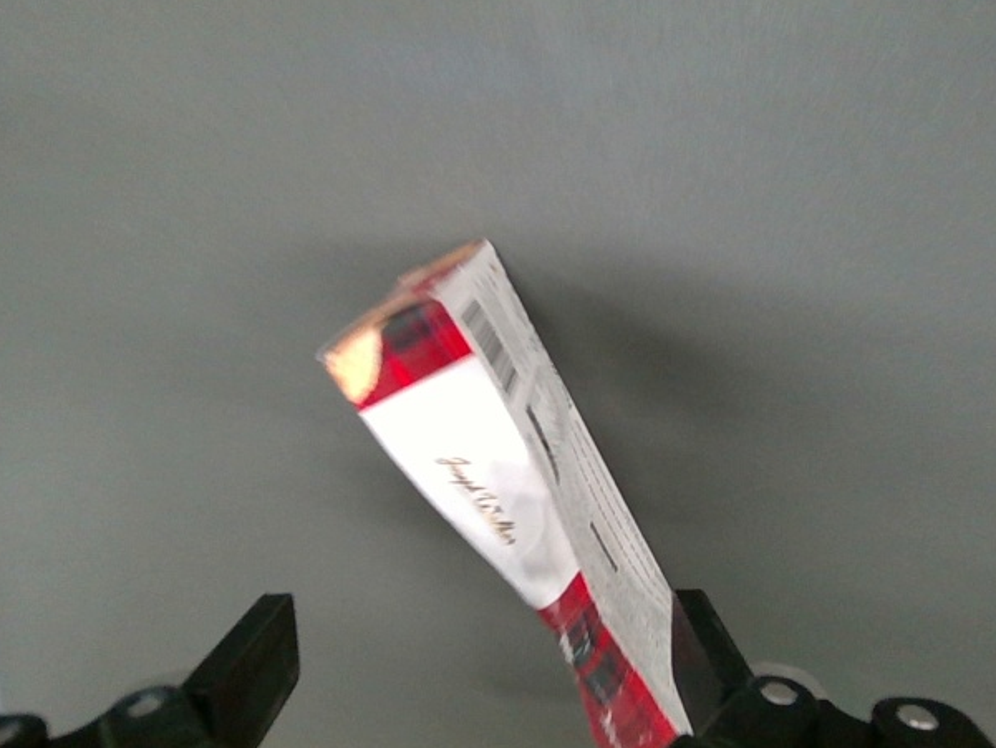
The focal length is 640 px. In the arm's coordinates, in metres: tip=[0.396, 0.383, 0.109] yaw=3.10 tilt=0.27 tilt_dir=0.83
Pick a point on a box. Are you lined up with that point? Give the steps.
Box: at (504, 498)
Where the gripper would land: (491, 560)
Offset right in the picture ≈ 0.004 m
Offset up in the picture ≈ 0.018 m
Picture right, in the arm's axes = (cos(yaw), sin(yaw)) = (cos(3.10), sin(3.10)) = (-0.999, 0.042)
Picture up, in the arm's axes = (-sin(yaw), cos(yaw)) = (-0.042, -0.999)
Move = offset right × picture right + offset up × picture up = 0.004 × (-0.999, 0.042) + 0.018 × (-0.042, -0.999) = (-0.005, -0.018) m
Goal = tip + move = (0.396, 0.383) + (-0.005, -0.018) = (0.391, 0.365) m
Length of the move = √((-0.005)² + (-0.018)²) = 0.019 m
Lined up (within 0.02 m)? 0.019 < 0.02, so yes
